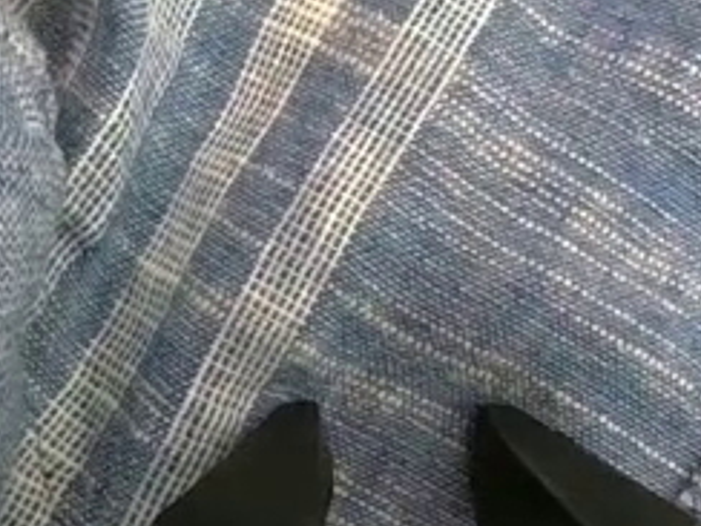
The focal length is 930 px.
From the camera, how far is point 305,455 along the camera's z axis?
3.60 inches

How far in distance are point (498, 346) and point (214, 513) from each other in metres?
0.04

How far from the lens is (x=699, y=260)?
0.11 m

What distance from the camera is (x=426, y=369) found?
0.342ft

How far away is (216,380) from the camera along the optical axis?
0.334 feet

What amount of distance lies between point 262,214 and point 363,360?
20mm

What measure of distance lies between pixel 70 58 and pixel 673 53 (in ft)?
0.23

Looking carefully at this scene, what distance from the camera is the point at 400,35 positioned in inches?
4.23

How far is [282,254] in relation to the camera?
10.3cm

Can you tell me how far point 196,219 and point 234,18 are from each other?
0.93 inches

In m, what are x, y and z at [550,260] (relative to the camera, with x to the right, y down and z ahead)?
(0.023, 0.000, 0.107)

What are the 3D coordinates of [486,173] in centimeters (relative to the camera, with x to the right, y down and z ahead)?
(1.5, -1.0, 10.6)

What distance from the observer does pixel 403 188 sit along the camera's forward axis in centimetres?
10.4

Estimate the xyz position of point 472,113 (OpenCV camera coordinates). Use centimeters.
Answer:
(1.4, -1.7, 10.7)

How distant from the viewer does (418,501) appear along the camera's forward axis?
10.4cm

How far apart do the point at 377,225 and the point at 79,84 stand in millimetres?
36

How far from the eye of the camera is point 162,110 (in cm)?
10.5

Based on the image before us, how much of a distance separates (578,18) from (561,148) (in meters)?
0.02
